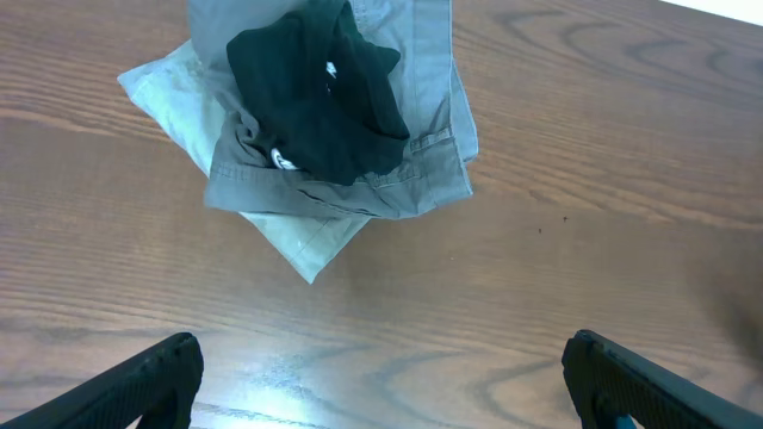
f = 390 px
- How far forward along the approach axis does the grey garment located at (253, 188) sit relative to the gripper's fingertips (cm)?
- roughly 25.0 cm
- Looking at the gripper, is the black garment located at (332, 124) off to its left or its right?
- left
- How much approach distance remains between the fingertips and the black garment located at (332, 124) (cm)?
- roughly 27.0 cm
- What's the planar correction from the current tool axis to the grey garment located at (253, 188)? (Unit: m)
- 0.117 m left / 0.059 m down
